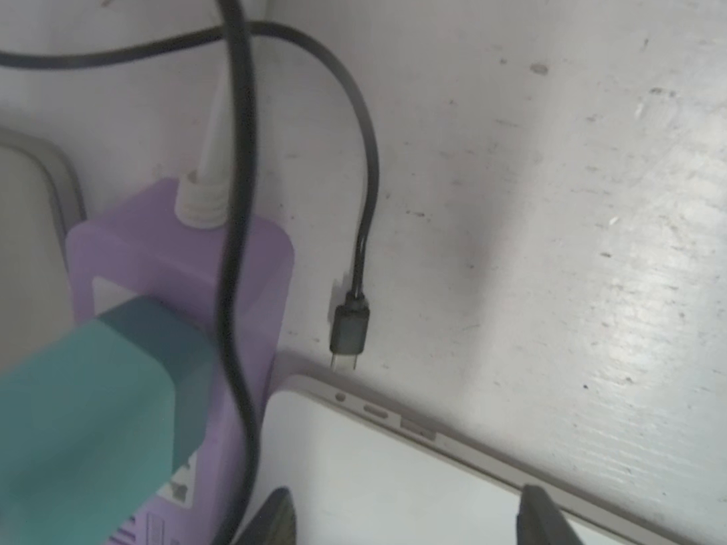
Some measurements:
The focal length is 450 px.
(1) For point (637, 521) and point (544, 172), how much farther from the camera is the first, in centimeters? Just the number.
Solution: 4.7
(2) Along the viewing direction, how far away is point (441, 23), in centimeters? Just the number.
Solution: 9.1
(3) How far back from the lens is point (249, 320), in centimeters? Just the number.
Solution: 11.7
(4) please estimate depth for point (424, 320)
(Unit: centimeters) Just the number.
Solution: 13.0
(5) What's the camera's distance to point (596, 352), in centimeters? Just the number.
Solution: 12.1
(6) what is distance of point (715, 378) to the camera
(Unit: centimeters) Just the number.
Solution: 11.6
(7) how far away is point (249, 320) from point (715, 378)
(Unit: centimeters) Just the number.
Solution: 11.9
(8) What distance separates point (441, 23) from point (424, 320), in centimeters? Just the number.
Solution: 7.3
